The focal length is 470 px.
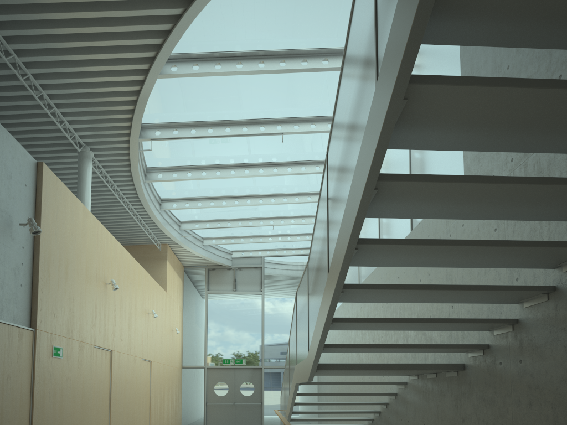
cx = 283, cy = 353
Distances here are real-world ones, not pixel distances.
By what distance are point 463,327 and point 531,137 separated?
2.03 m

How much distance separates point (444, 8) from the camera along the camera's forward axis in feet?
5.31

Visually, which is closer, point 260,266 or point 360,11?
point 360,11

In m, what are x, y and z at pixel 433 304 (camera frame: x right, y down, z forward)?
(1.77, -0.57, 5.56)

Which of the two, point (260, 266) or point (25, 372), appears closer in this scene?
point (25, 372)

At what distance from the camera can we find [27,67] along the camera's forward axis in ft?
18.7

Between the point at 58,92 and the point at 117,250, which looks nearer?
the point at 58,92

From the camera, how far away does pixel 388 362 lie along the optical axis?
7.48 m

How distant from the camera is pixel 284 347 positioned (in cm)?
1651

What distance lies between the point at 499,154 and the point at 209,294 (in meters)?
13.3

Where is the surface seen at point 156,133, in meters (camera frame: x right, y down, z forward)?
(-2.25, -3.91, 8.34)

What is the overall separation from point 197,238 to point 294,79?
7969 millimetres

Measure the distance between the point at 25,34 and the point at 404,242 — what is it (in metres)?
5.14

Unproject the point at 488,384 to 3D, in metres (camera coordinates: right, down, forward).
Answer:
(1.84, 0.28, 4.22)

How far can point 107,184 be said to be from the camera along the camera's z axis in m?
8.76

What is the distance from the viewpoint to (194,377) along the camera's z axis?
16.3 m

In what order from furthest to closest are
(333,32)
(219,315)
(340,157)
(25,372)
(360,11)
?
(219,315) > (333,32) > (25,372) > (340,157) > (360,11)

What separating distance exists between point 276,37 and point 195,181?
472 centimetres

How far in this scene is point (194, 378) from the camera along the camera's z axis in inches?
640

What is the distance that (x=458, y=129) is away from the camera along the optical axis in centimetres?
209

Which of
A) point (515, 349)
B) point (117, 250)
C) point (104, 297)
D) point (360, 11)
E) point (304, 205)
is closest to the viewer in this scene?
point (360, 11)

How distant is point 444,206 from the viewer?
256cm

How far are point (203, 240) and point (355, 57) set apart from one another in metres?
12.9
